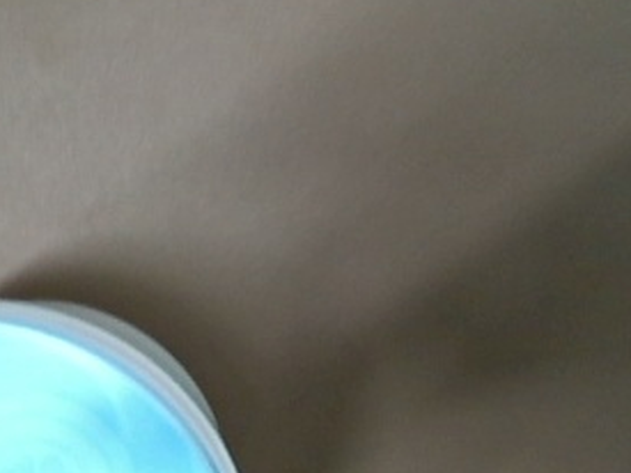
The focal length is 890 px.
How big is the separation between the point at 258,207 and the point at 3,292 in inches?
2.98

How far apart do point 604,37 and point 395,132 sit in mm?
55

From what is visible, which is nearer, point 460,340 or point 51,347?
point 51,347

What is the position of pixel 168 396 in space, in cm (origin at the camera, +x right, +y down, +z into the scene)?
(-3.4, 3.6, 20.0)

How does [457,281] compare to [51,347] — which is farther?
[457,281]

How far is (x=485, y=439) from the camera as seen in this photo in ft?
0.812

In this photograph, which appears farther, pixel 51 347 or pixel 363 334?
pixel 363 334

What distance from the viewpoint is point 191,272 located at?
240 millimetres

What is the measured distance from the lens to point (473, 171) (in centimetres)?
23.6

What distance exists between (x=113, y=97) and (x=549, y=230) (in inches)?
4.66

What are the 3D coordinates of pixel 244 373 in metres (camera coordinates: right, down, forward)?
(-0.020, 0.037, 0.244)

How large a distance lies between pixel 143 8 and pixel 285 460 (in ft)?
0.423

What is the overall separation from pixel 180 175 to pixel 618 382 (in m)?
0.126

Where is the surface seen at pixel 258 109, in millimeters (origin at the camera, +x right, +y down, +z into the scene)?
(-15, -33, 233)

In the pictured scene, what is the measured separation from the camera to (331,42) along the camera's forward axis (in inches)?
9.09

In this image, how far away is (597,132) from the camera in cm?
23.4

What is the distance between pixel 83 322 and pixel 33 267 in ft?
0.102

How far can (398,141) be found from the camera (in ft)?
0.771

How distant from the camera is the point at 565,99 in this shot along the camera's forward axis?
0.233m

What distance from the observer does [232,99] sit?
0.233 m

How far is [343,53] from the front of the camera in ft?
0.759
